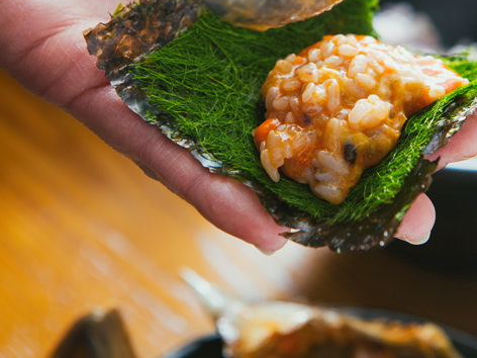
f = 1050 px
Q: Check if the spot at pixel 404,32 is closer to camera than the seaweed sheet.
[A] No
[B] Yes
A: [A] No
Q: Check if the spot at pixel 314,170 is closer to camera than the spot at pixel 74,192.
[A] No
[B] Yes
A: [B] Yes
Q: What's the camera depth reading for the small black dish near 454,335?
[A] 49.4 centimetres
[B] 29.9 centimetres
A: [B] 29.9 centimetres
Q: Give the depth of the spot at pixel 160,15 relative to the camera.
[A] 26.9 centimetres
[B] 43.3 centimetres
A: [A] 26.9 centimetres
Q: Measure how far the small black dish near 454,335 and the seaweed sheet near 322,222 are from each other.
[A] 6.4 centimetres
[B] 4.1 centimetres
A: [A] 6.4 centimetres
